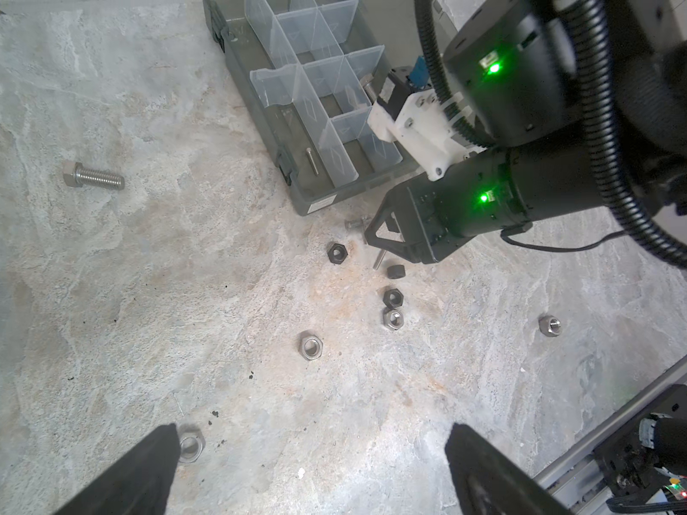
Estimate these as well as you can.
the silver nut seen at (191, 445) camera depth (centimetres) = 25
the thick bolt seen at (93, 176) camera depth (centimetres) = 27
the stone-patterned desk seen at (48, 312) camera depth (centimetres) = 24
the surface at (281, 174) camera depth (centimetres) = 36
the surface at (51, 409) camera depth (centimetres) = 22
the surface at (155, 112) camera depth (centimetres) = 33
